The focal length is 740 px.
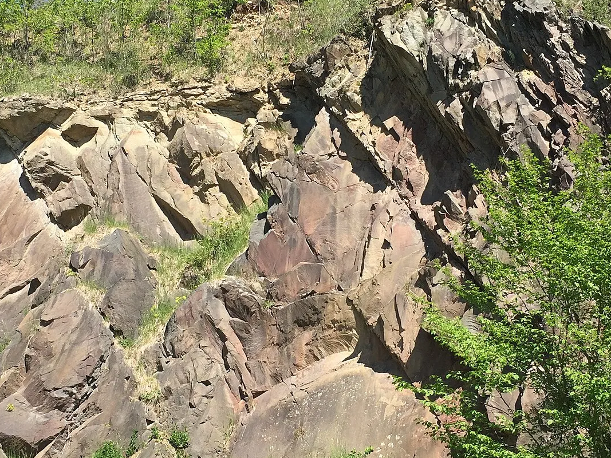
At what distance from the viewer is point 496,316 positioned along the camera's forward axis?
8.81m

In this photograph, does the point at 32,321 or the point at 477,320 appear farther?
the point at 32,321

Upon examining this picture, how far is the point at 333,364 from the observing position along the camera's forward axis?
48.0ft

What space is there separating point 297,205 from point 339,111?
258 centimetres

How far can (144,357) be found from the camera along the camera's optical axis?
1562 cm

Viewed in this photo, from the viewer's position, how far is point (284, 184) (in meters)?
17.2

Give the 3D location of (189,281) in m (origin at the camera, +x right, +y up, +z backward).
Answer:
(-2.70, -1.24, -17.05)

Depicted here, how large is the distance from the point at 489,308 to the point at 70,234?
41.5 ft

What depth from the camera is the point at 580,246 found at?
25.2 ft

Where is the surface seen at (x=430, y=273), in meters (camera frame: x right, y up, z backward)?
(2.35, -0.85, -13.85)

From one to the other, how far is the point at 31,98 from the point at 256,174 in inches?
253

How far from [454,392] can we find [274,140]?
11.1 metres

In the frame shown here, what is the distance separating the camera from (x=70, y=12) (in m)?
22.8

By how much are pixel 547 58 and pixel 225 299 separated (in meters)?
8.37

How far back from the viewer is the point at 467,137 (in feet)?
49.6

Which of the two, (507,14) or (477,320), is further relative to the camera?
(507,14)

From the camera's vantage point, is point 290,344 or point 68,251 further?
point 68,251

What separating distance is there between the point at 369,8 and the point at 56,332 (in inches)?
422

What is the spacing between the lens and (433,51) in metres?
16.2

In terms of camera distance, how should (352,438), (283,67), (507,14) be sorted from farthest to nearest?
1. (283,67)
2. (507,14)
3. (352,438)

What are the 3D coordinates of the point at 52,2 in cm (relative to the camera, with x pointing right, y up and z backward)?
(-791, 708, -2317)

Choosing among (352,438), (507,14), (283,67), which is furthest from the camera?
(283,67)

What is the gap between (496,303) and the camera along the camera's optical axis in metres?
8.63
